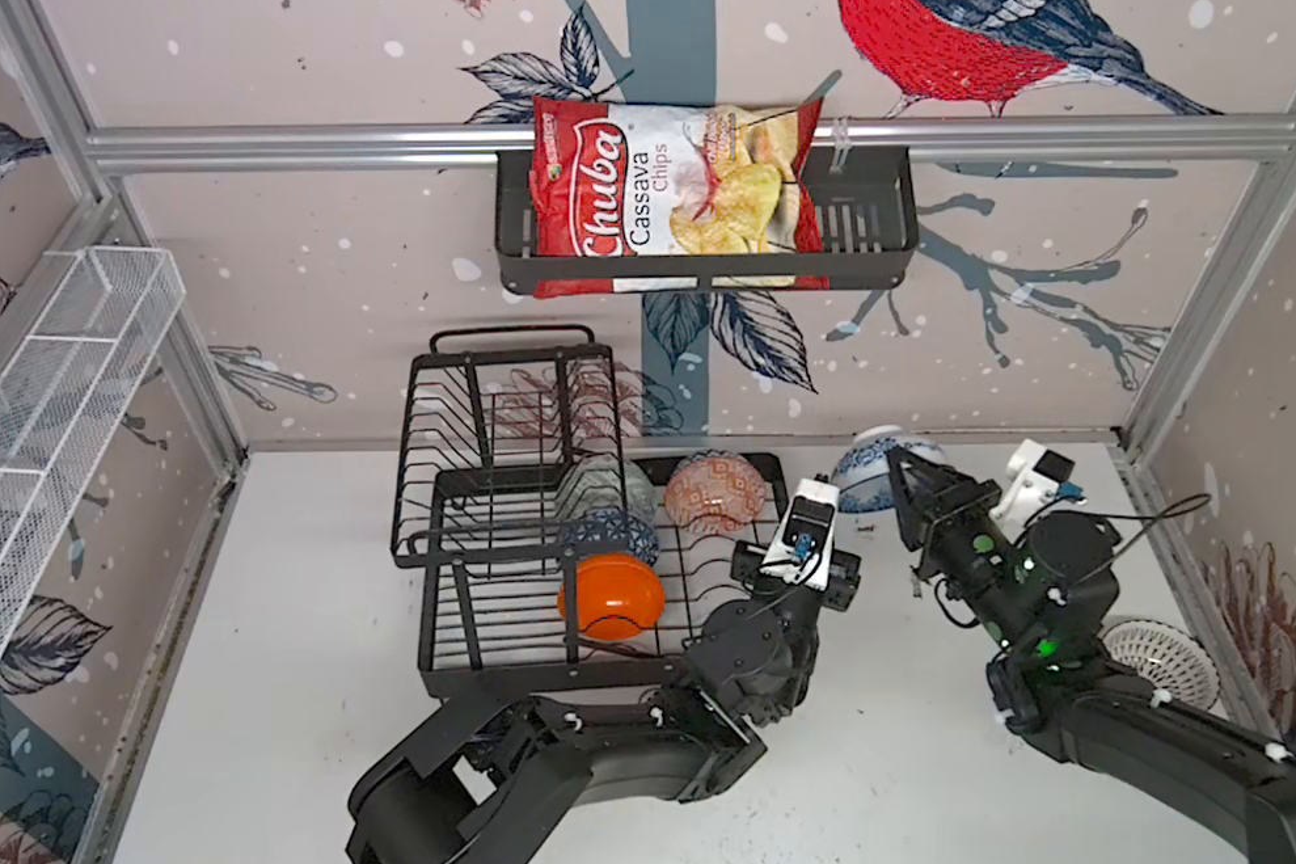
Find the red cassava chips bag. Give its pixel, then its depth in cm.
(609, 178), 90.5 cm
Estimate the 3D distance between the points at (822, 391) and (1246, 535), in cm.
51.4
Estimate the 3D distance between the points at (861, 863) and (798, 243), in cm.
59.3
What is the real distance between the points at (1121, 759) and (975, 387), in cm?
72.6
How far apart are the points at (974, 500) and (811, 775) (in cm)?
34.1
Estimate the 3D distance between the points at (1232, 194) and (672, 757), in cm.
89.1
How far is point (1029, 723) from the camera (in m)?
0.685
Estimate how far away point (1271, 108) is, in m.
0.962
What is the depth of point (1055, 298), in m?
1.147
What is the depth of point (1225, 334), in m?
1.126
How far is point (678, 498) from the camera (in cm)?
113.4
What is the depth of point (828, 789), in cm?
93.3
